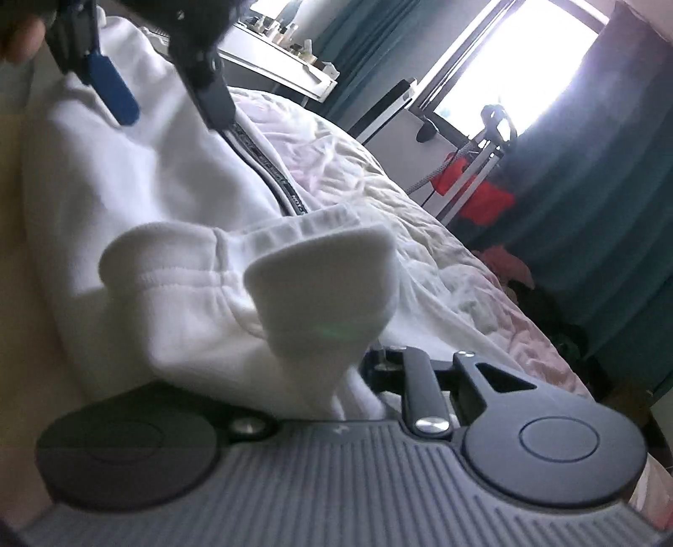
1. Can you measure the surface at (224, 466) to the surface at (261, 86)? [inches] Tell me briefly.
It comes to 80.2 inches.
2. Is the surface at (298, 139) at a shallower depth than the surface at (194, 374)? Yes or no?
no
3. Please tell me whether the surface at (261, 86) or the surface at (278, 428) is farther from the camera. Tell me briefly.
I'd go with the surface at (261, 86).
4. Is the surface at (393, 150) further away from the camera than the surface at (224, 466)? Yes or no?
yes
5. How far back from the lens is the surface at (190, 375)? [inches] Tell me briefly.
Roughly 2.4 inches.
